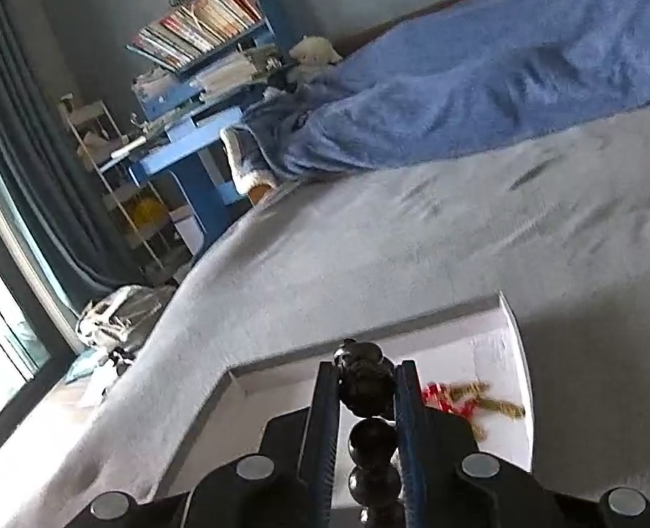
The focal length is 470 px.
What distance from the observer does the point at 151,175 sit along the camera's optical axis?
1.866 m

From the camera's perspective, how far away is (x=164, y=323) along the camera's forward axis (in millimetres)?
782

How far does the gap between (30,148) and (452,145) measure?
1.847 metres

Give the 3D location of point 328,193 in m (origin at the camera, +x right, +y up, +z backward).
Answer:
(0.008, 0.162, -1.086)

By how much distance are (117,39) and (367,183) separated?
178.7cm

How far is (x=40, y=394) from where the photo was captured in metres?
1.877

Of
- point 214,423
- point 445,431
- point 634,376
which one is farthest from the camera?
point 214,423

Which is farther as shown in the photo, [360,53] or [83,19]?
[83,19]

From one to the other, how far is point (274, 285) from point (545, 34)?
0.816m

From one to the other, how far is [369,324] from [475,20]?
37.02 inches

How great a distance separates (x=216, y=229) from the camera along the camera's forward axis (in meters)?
2.177

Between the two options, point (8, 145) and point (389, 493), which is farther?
point (8, 145)

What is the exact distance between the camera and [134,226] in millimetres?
2267

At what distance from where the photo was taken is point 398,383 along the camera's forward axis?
0.343 ft

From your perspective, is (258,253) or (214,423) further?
(258,253)

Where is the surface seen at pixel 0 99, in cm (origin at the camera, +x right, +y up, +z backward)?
(-149.7, 74.1, -168.1)

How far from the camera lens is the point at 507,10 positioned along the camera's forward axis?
3.263 feet

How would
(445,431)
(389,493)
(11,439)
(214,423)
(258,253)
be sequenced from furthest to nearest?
(11,439) → (258,253) → (214,423) → (389,493) → (445,431)

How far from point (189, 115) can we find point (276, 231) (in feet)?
2.698

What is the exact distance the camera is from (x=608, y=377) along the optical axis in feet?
0.926

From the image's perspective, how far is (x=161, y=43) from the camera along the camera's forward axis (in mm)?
1782

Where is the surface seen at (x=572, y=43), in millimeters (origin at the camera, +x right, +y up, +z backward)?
(537, 493, -856)

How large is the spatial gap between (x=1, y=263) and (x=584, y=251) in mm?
2277
